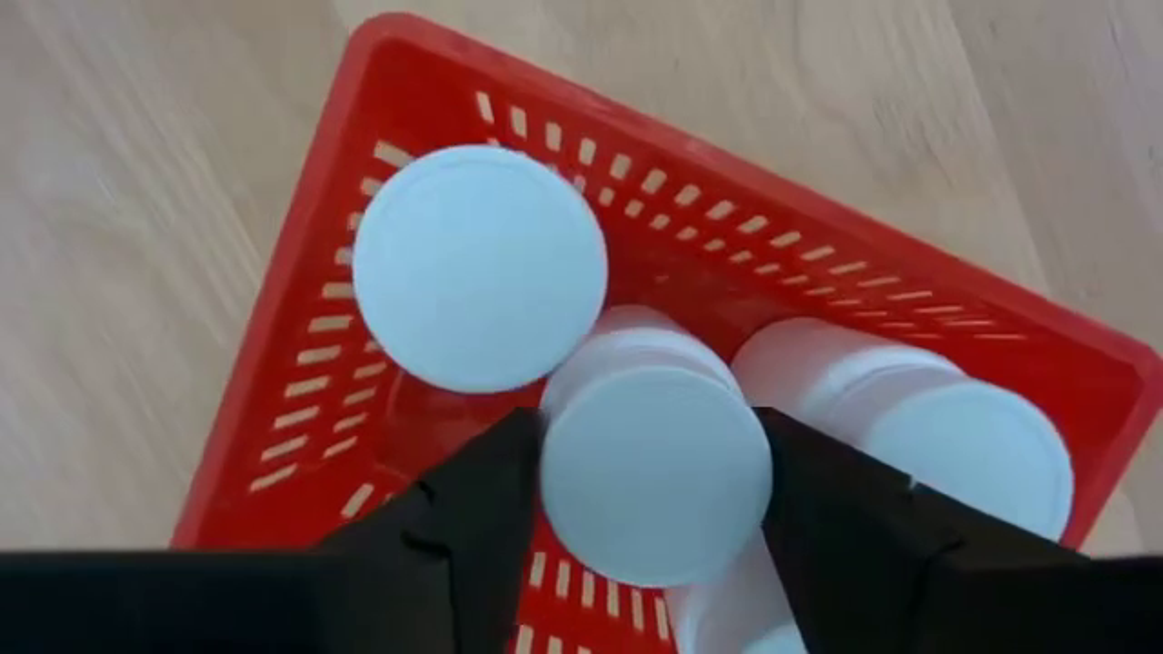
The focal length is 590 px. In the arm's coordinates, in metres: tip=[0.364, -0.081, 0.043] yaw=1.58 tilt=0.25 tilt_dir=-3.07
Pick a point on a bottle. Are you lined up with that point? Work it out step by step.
Bottle: at (655, 476)
Where the gripper would land: (640, 429)
Error right in the image ≈ 0.000 m
Error up in the image ≈ 0.000 m
Image right, in the arm's axes = (cos(yaw), sin(yaw)) = (cos(1.58), sin(1.58)) = (-0.009, 1.000)
Image up, in the arm's axes = (-sin(yaw), cos(yaw)) = (-1.000, -0.009)
Move = error right * image right + error up * image up = 0.000 * (-0.009, 1.000) + 0.000 * (-1.000, -0.009) = (0.000, 0.000) m
Target = tip + move = (0.364, -0.081) + (0.000, 0.000) = (0.364, -0.081) m
Distance to move = sqrt(0.000^2 + 0.000^2) = 0.000 m
Lined up (within 0.02 m)? 0.000 < 0.02, so yes
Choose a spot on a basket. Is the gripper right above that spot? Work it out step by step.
Basket: at (347, 366)
Where the gripper would land: (640, 429)
Error right in the image ≈ -0.062 m
Error up in the image ≈ 0.009 m
Image right, in the arm's axes = (cos(yaw), sin(yaw)) = (cos(1.58), sin(1.58)) = (-0.009, 1.000)
Image up, in the arm's axes = (-sin(yaw), cos(yaw)) = (-1.000, -0.009)
Move = error right * image right + error up * image up = -0.062 * (-0.009, 1.000) + 0.009 * (-1.000, -0.009) = (-0.008, -0.062) m
Target = tip + move = (0.364, -0.081) + (-0.008, -0.062) = (0.356, -0.143) m
Distance to move = sqrt((-0.008)^2 + (-0.062)^2) = 0.063 m
Lined up (within 0.02 m)? 0.063 >= 0.02, so no
